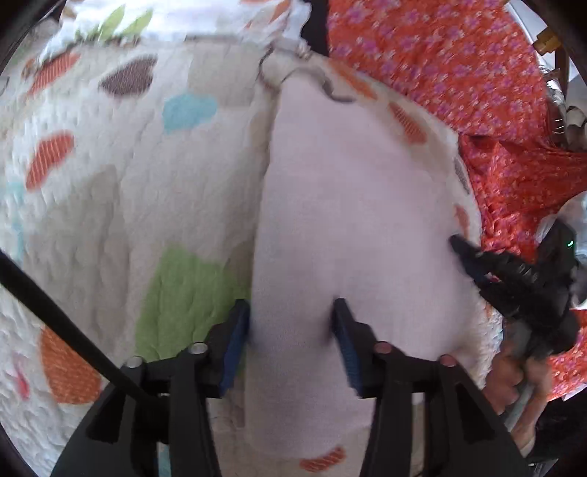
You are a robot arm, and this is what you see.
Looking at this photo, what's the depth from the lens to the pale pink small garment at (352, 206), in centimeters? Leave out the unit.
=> 14.5
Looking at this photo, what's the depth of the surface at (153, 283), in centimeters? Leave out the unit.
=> 12.1
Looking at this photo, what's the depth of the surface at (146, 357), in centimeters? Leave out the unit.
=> 10.6
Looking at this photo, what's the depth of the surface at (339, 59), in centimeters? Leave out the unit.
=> 31.8
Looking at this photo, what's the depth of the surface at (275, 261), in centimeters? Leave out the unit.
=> 11.4
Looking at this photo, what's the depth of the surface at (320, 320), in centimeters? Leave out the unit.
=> 11.2
